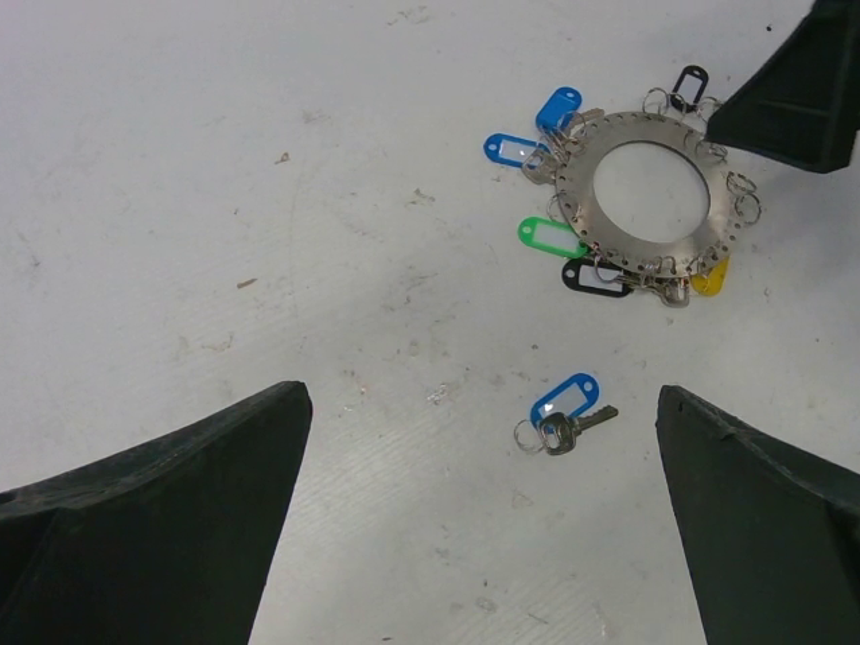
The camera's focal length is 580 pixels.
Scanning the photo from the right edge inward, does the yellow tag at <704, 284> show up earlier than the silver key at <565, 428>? yes
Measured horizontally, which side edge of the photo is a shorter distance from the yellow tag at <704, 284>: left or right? right
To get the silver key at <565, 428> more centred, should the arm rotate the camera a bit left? no
